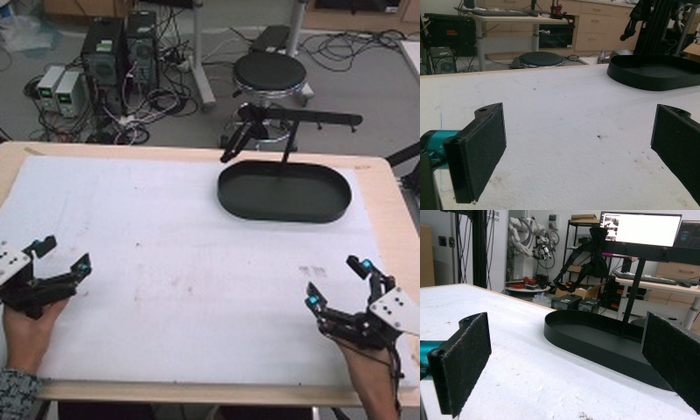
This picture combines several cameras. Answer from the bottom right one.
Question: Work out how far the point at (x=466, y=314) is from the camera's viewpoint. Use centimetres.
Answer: 43.9

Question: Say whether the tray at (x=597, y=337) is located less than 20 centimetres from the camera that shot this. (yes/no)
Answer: no

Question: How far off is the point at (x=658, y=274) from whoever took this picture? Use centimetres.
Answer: 230.8

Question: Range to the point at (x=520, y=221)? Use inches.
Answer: 109.6

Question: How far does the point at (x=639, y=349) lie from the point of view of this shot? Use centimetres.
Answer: 38.5

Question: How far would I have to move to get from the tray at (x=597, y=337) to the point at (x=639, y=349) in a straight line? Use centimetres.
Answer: 8.3

